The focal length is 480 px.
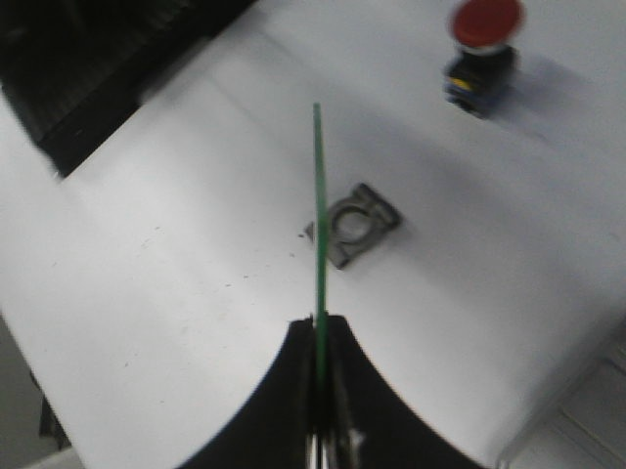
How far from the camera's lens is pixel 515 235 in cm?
29.3

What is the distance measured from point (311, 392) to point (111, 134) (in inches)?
16.03

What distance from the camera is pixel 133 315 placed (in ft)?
1.171

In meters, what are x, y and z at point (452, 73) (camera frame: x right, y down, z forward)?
(0.090, -0.094, 0.305)

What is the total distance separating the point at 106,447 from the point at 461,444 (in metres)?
0.229

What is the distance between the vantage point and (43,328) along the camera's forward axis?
1.243 ft

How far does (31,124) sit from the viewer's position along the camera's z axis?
16.54 inches

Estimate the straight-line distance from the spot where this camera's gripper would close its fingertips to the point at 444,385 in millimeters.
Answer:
184

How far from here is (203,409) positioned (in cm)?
31.3

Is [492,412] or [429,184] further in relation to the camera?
[429,184]

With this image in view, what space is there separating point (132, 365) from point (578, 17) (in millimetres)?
394

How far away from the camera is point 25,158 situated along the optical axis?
0.459 metres

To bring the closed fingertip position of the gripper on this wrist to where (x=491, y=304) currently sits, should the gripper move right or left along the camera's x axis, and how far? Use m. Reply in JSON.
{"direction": "right", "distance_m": 0.103}

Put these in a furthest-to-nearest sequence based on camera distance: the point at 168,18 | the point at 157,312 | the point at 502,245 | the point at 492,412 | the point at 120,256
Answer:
the point at 168,18
the point at 120,256
the point at 157,312
the point at 502,245
the point at 492,412

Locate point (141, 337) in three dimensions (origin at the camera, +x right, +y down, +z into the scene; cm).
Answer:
(-12.1, 8.2, 34.8)

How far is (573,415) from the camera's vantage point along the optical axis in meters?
0.248

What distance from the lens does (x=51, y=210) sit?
16.68 inches

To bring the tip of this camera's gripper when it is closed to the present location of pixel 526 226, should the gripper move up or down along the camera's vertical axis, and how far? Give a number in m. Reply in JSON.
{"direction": "up", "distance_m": 0.030}

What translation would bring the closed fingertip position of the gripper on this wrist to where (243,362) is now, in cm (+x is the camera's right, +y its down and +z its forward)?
(-4.7, 6.0, 20.0)

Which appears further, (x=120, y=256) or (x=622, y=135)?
(x=120, y=256)

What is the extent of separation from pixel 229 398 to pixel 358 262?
0.396 feet

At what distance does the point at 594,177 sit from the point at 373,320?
0.158 m

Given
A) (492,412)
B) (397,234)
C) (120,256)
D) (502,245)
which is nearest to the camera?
(492,412)

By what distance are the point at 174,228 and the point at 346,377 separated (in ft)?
1.024

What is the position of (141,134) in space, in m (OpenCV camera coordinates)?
(-0.148, -0.078, 0.425)

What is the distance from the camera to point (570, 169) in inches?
11.70
